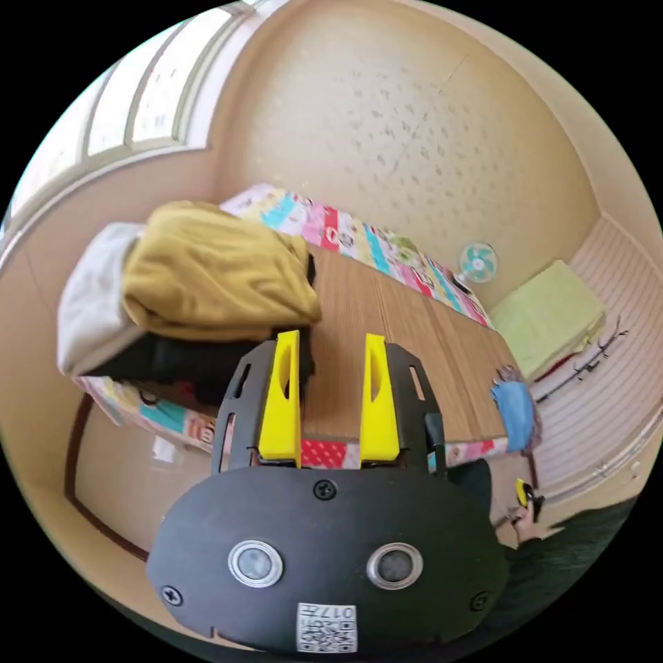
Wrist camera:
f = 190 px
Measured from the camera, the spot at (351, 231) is 118 centimeters away.
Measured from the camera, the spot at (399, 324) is 73 centimeters away.
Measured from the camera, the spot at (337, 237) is 100 centimeters away.
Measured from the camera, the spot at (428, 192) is 119 centimeters away.
